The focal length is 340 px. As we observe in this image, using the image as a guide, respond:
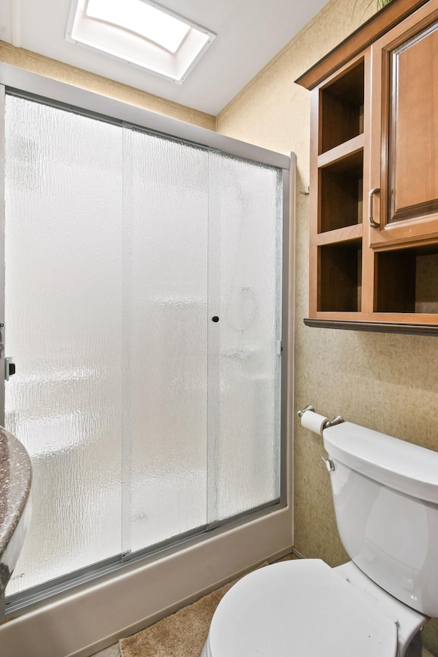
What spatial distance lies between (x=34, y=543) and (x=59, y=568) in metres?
0.13

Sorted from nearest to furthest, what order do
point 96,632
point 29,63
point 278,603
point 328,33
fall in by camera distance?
point 278,603 → point 96,632 → point 328,33 → point 29,63

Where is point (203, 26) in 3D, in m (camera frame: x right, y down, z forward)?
(-0.07, -1.36, 1.51)

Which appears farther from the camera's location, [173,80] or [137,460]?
[173,80]

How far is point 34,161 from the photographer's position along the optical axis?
1095 mm

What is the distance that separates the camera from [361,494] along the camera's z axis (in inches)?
40.5

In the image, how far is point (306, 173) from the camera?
62.3 inches

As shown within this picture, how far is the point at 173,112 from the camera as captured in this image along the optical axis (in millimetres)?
2088

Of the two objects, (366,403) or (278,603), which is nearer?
(278,603)

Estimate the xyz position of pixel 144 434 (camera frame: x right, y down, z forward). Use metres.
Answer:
(-0.28, 0.40, 1.31)

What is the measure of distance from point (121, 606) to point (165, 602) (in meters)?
0.18

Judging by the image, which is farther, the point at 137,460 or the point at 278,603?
the point at 137,460

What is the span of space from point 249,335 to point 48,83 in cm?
117

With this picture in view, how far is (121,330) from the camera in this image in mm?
1253

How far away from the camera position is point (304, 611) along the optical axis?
0.88m

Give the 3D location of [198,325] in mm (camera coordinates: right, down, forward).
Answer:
(-85, -14, 1423)

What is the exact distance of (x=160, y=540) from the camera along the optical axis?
135cm

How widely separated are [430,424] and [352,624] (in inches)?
24.0

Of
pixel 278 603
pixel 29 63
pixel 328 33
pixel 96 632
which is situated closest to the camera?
pixel 278 603

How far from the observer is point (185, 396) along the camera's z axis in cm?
140

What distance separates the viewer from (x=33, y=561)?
113 cm

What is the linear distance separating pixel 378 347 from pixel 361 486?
1.63 ft

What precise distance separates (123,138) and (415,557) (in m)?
1.57
